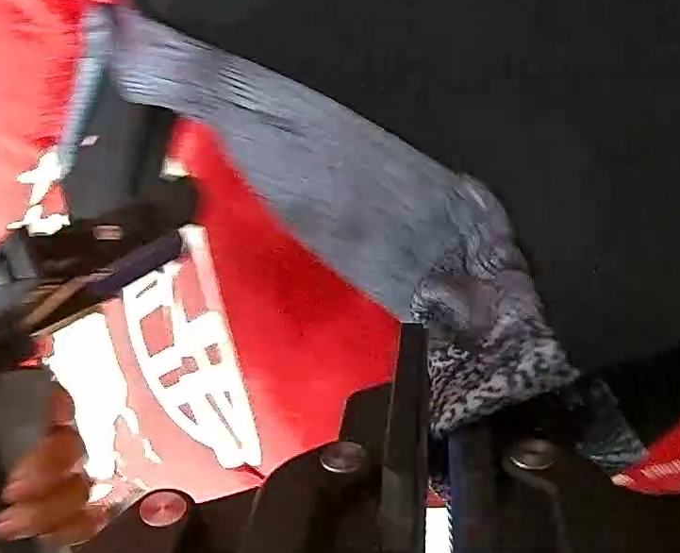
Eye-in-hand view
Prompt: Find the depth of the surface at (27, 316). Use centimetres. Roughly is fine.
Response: About 20 cm from the camera.

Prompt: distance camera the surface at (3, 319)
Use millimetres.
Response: Close to 194 mm.

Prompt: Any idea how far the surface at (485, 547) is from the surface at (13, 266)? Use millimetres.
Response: Roughly 191 mm.

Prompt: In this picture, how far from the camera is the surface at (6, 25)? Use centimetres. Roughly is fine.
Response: 57 cm or so.

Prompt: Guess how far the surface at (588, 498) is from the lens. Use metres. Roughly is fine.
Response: Roughly 0.08 m.

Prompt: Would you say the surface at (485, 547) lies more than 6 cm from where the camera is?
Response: yep

